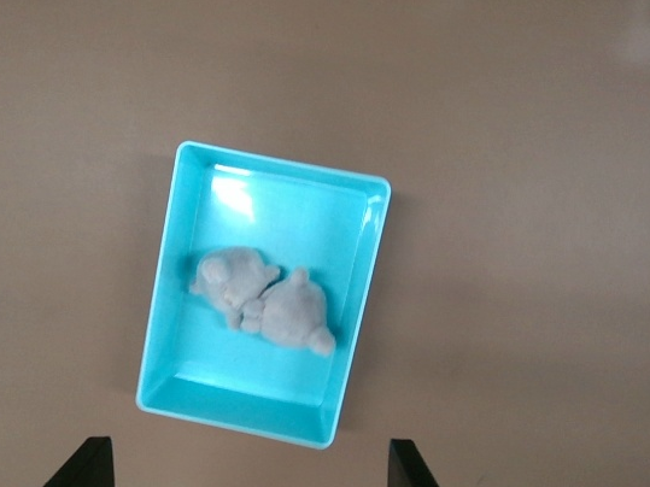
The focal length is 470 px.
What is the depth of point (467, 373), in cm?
64.2
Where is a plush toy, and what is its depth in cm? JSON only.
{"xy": [232, 275], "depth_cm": 56.3}
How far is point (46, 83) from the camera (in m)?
0.609
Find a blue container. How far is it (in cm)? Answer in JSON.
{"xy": [312, 217], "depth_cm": 62.0}
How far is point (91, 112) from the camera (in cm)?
61.2
